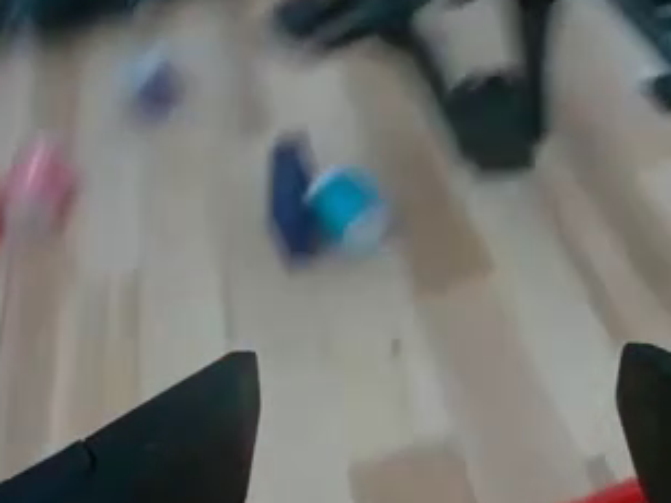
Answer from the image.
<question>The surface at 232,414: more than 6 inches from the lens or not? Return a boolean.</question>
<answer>false</answer>
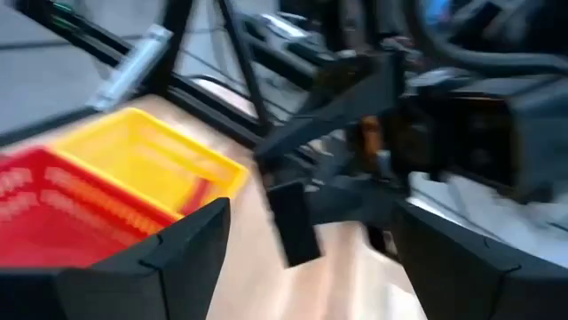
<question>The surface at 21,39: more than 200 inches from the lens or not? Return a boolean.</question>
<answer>false</answer>
